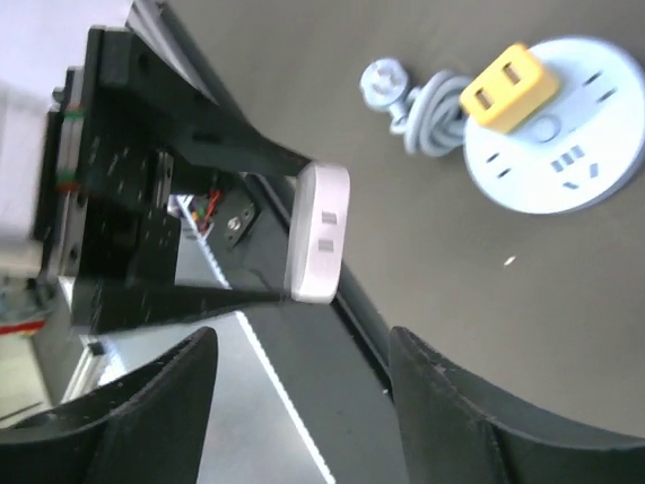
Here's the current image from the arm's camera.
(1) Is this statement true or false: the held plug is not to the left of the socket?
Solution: false
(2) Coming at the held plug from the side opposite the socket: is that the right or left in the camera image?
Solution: left
